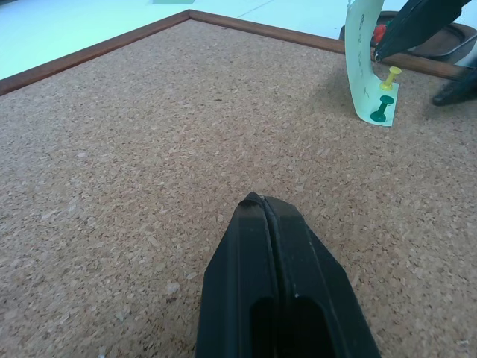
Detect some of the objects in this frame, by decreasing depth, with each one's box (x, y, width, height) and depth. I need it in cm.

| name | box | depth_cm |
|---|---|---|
| dark tray | [339, 11, 138, 52] | 23.2 |
| yellow push pin | [379, 66, 23, 25] | 17.3 |
| green push pin | [370, 95, 24, 27] | 15.2 |
| paper strip | [345, 0, 54, 127] | 13.5 |
| cork board | [0, 20, 477, 337] | 13.1 |

